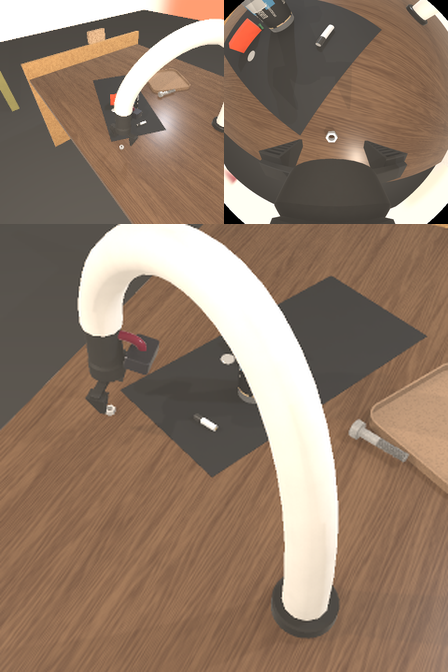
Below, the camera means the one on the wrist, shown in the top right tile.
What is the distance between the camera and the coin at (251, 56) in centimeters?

10.2 centimeters.

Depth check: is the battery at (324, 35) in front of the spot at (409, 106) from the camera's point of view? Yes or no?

Yes.

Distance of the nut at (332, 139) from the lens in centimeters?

13.9 centimeters.

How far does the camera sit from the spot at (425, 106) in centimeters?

13.9 centimeters.

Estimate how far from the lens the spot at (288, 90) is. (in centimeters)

12.4 centimeters.

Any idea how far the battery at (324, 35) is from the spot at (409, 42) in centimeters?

18.9 centimeters.

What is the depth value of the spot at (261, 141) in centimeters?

14.2 centimeters.

